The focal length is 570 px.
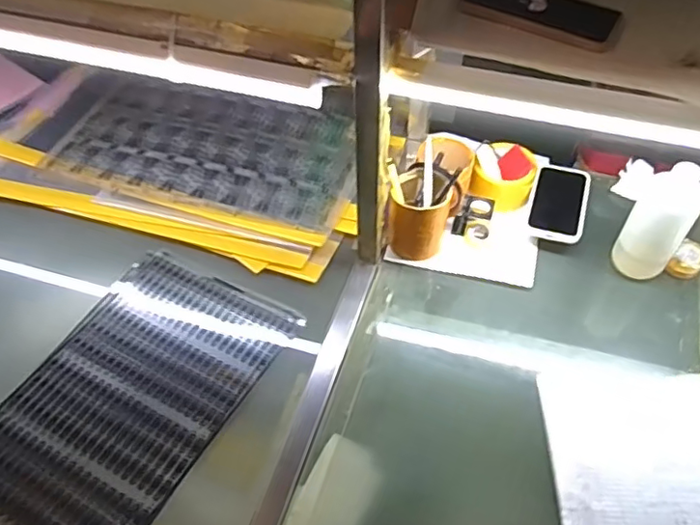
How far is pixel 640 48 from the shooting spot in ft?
1.932

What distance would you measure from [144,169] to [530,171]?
0.624 meters

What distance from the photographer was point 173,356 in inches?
29.21

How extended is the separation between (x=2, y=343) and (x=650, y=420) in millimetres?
1136

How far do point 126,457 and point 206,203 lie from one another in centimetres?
40.9

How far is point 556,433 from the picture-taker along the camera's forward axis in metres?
0.647

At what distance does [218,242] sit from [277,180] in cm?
14.8

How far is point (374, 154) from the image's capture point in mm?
681

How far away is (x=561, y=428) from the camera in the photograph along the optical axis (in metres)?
0.652

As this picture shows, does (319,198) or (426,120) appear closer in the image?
(319,198)

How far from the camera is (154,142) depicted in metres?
1.023

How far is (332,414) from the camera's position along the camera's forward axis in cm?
68.2

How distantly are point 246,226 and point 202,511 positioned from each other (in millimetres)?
424

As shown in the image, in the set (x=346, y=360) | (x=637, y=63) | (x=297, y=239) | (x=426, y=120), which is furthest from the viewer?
(x=426, y=120)

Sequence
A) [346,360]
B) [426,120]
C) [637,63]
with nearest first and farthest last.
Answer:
1. [637,63]
2. [346,360]
3. [426,120]

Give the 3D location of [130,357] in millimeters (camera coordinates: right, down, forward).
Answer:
(-284, 125, 742)

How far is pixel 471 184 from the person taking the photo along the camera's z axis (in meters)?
0.887

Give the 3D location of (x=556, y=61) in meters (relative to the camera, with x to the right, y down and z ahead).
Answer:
(0.219, -0.211, 0.615)

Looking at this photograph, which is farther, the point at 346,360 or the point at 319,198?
the point at 319,198

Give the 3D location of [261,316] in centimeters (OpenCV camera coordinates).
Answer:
(-12.0, 7.4, 77.6)

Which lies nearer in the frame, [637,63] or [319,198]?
[637,63]

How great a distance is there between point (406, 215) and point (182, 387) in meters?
0.372

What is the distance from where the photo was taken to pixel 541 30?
0.622 metres
